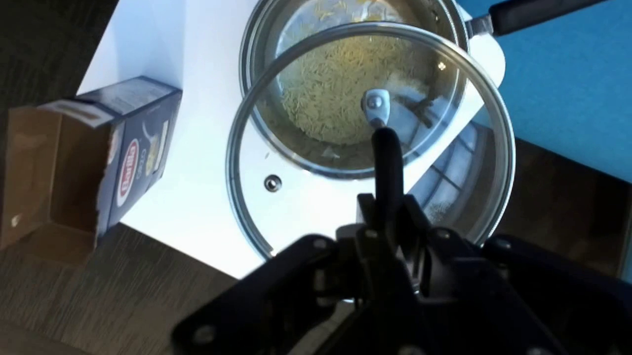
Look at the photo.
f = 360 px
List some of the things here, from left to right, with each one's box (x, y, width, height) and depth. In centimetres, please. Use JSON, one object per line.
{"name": "blue pasta box", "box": [0, 77, 182, 186], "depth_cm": 25.0}
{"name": "blue mat", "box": [459, 0, 173, 182], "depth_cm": 57.0}

